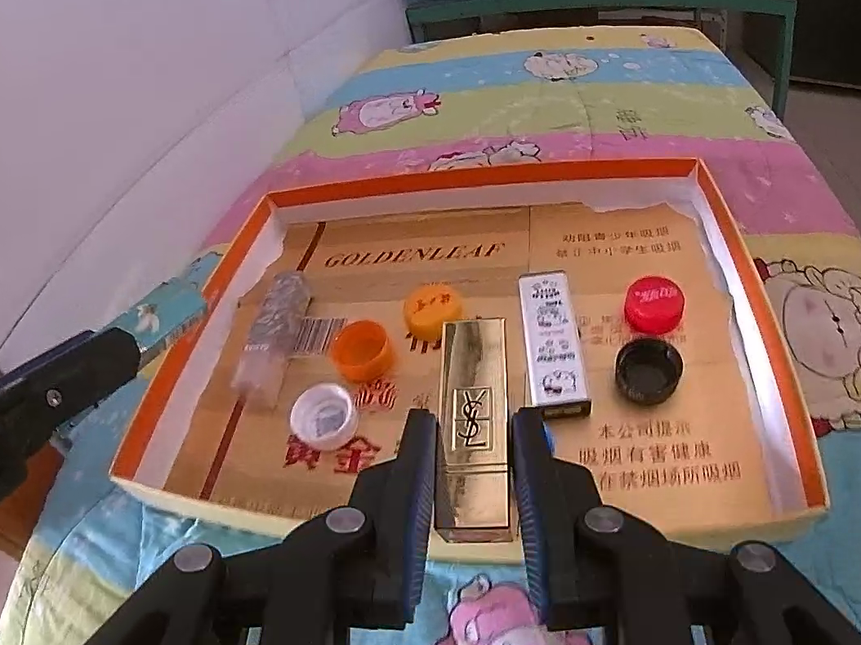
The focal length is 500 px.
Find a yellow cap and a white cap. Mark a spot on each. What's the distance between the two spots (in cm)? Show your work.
Yellow cap: pixel (434, 303), depth ≈ 25.2 cm
White cap: pixel (325, 417), depth ≈ 21.9 cm
Offset in the image plane ≈ 7.1 cm
Depth offset = 25.2 - 21.9 = 3.3 cm
Straight-line distance = sqrt(offset in the image plane^2 + depth offset^2) = sqrt(7.1^2 + 3.3^2) = 7.8 cm
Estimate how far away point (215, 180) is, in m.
0.40
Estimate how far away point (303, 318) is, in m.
0.27
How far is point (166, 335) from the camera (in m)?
0.16
